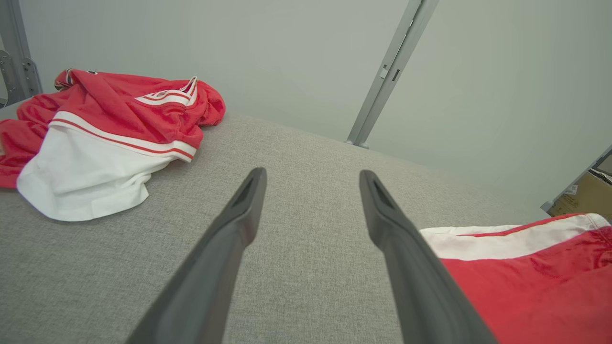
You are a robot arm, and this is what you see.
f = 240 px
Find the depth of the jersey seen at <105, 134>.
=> Roughly 22.9 centimetres.
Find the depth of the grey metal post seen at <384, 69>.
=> Roughly 66.3 centimetres.
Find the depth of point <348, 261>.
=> Roughly 22.6 centimetres.
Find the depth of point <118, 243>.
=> Roughly 17.7 centimetres.
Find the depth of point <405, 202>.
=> Roughly 33.6 centimetres.
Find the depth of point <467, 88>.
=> Roughly 70.4 centimetres.
